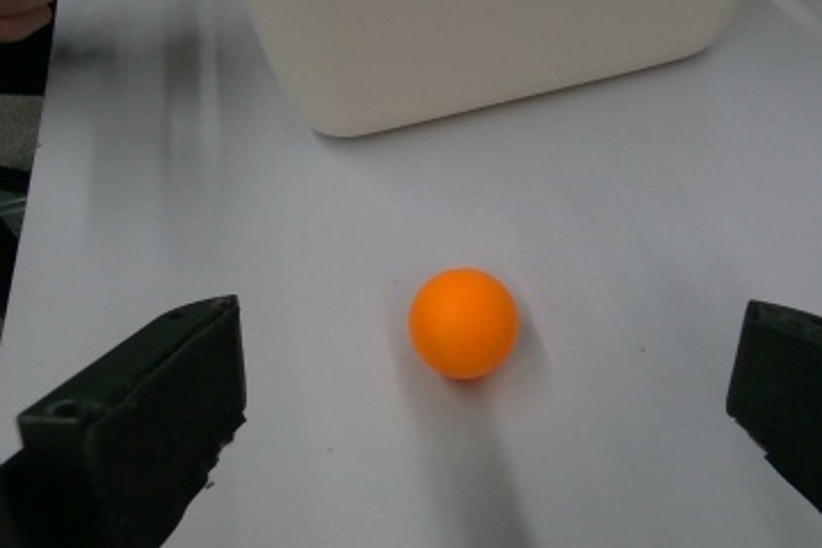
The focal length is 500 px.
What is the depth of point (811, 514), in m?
0.162
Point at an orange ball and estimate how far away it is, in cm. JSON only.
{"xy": [464, 313], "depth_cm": 16.7}
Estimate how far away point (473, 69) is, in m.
0.236
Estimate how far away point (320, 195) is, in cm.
24.7
